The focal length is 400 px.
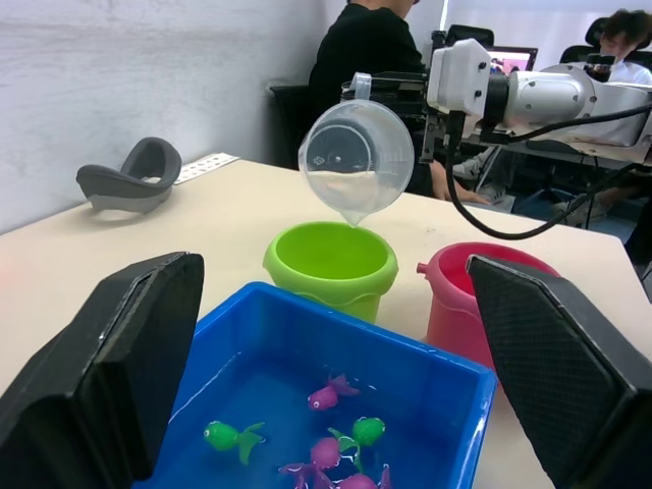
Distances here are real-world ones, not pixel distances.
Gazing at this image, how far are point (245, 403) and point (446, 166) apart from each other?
0.255 metres

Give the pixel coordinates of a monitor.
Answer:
[499, 59]

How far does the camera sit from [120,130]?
695mm

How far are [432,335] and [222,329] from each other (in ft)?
0.565

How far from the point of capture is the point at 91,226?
0.605 meters

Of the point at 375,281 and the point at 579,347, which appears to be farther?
the point at 375,281

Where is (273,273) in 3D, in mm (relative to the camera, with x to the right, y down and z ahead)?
(-43, 26, 347)

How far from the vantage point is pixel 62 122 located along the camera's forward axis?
1.983 ft

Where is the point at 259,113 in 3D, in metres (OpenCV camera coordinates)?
(-0.159, -0.319, 0.987)

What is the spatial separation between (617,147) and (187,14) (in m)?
0.754

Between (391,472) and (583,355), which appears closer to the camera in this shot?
(583,355)

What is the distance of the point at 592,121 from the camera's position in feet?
1.042

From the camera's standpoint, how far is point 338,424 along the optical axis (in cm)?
29.1

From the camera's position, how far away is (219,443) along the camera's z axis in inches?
10.38

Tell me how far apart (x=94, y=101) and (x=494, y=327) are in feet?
2.400

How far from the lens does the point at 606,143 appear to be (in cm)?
33.0

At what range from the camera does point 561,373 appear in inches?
2.53

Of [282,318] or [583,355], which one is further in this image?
[282,318]
